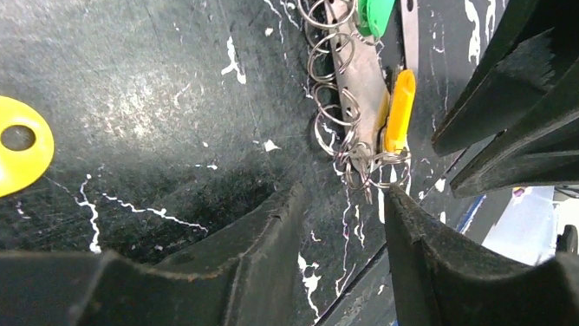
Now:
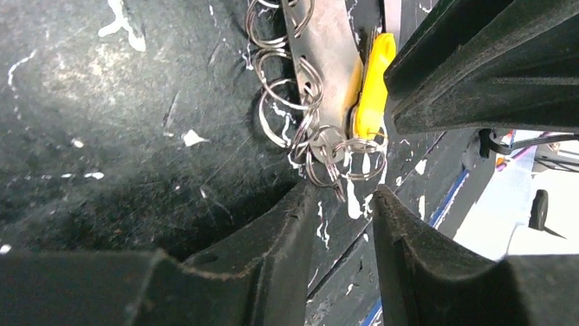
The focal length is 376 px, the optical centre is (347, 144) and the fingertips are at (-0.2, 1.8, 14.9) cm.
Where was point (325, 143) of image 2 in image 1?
[361, 156]
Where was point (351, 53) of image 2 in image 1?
[380, 85]
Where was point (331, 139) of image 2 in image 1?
[365, 153]
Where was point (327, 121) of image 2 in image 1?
[362, 138]
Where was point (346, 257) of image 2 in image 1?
[378, 258]
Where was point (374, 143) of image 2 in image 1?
[399, 156]
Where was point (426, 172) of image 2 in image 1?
[445, 190]
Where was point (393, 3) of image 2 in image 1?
[412, 47]
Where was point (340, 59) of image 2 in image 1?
[372, 90]
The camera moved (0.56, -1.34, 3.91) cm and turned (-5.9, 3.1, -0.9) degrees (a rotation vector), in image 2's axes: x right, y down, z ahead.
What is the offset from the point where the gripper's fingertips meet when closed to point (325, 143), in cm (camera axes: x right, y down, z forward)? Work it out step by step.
Same point in image 1: (361, 156)
Lens distortion: small
Corrected for the turn = (361, 156) rotated by (5.9, -3.1, 0.9) degrees = (341, 117)
Shift in y = 117 - 143 = -26 px
Pixels from centre = 117 - 144 = -27 px
Depth = (focal length * move down - pixels from centre * move ahead) / shift = (376 * (-1.34) - (-27) * 3.91) / (-26) = (-503.84 - (-105.57)) / (-26) = -398.27 / (-26) = 15.3 cm
Right of the camera = (x - centre x) * depth / focal length = (325 - 347) * 15.3 / 376 = -0.9 cm
Down from the camera = (y - centre y) * depth / focal length = (143 - 144) * 15.3 / 376 = 0.0 cm
Offset = (right, down, depth) - fingertips = (-0.9, 0.0, 15.3) - (-0.2, 1.8, 14.9) = (-0.7, -1.8, 0.4) cm
Between the fingers? no
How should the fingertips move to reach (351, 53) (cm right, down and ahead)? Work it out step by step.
Same point in image 1: (380, 85)
Lens distortion: small
Corrected for the turn = (380, 85) rotated by (5.9, -3.1, 0.9) degrees = (361, 45)
Shift in x = 361 - 351 = 10 px
Pixels from centre = 361 - 347 = 14 px
Depth = (focal length * move right - pixels from centre * move ahead) / shift = (376 * 0.56 - 14 * 3.91) / 10 = (210.56 - 54.74) / 10 = 155.82 / 10 = 15.6 cm
Right of the camera = (x - centre x) * depth / focal length = (351 - 347) * 15.6 / 376 = 0.2 cm
Down from the camera = (y - centre y) * depth / focal length = (53 - 144) * 15.6 / 376 = -3.8 cm
Offset = (right, down, depth) - fingertips = (0.2, -3.8, 15.6) - (-0.2, 1.8, 14.9) = (0.4, -5.6, 0.7) cm
Between the fingers? no
